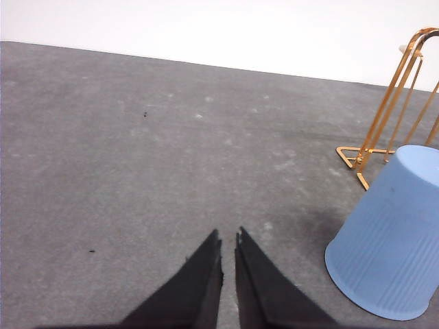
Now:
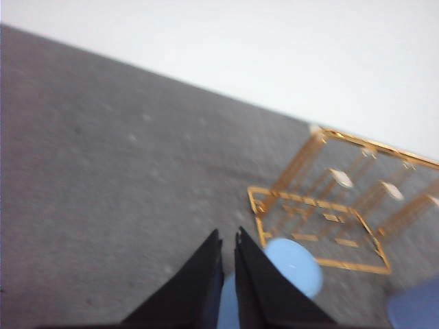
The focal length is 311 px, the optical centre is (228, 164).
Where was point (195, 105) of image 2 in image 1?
[255, 85]
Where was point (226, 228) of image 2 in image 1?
[323, 184]
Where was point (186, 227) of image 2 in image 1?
[277, 186]
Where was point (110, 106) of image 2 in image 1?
[172, 94]
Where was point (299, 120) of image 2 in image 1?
[370, 86]
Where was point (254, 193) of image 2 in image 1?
[344, 151]
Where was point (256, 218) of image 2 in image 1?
[355, 171]
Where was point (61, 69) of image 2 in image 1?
[121, 72]
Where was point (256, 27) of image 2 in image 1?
out of view
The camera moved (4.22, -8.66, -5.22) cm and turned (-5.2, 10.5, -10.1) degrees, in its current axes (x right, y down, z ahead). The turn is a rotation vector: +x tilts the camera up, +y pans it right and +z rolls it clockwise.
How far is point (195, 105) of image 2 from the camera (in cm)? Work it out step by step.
Match in image 1: (255, 85)
Lens distortion: small
With the camera's turn undone = (255, 85) rotated by (5.2, -10.5, 10.1) degrees = (214, 56)
Disparity in y = 56 - 105 = -49 px
Pixels from centre = 56 - 164 = -108 px
Depth = (focal length * move down - pixels from centre * move ahead) / disparity = (311 * (-8.66) - (-108) * (-5.22)) / (-49) = (-2693.26 - 563.76) / (-49) = -3257.02 / (-49) = 66.5 cm
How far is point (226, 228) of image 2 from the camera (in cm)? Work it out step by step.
Match in image 1: (323, 184)
Lens distortion: small
With the camera's turn undone = (323, 184) rotated by (5.2, -10.5, 10.1) degrees = (261, 166)
Disparity in y = 166 - 228 = -62 px
Pixels from centre = 166 - 164 = 2 px
Depth = (focal length * move down - pixels from centre * move ahead) / disparity = (311 * (-8.66) - 2 * (-5.22)) / (-62) = (-2693.26 - (-10.44)) / (-62) = -2682.82 / (-62) = 43.3 cm
